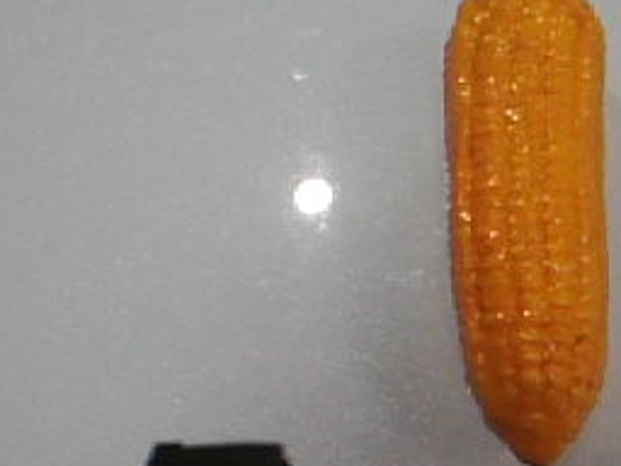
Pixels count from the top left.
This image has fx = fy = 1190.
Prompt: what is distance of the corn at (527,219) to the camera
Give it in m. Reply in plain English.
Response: It's roughly 0.30 m from the lens.

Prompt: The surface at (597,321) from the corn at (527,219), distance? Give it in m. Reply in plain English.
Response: 0.03 m

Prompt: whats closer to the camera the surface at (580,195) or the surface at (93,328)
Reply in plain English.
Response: The surface at (580,195) is nearer the lens.

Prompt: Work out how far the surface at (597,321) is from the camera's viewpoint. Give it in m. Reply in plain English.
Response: Around 0.29 m.

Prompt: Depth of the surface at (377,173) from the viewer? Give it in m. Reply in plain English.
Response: Its depth is about 0.36 m.

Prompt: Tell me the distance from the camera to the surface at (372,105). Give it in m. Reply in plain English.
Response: Its depth is about 0.38 m.

